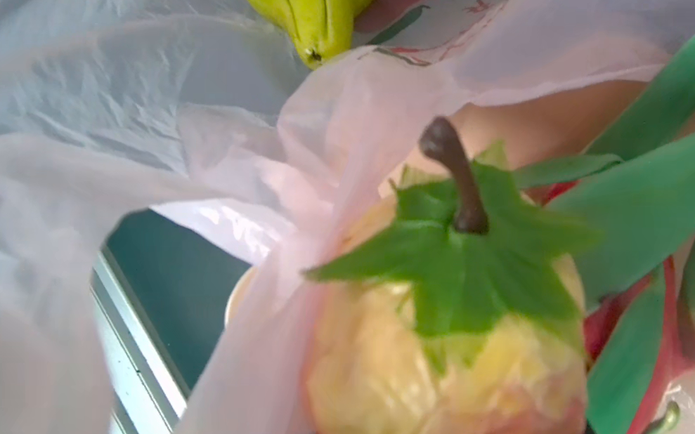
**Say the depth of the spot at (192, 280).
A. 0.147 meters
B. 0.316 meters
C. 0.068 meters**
B

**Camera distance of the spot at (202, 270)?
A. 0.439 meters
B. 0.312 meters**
B

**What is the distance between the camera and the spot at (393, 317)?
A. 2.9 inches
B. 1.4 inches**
A

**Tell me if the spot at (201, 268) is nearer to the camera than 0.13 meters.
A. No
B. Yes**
A

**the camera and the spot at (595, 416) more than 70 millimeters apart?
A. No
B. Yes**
B

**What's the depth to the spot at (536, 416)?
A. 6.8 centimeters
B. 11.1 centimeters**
A

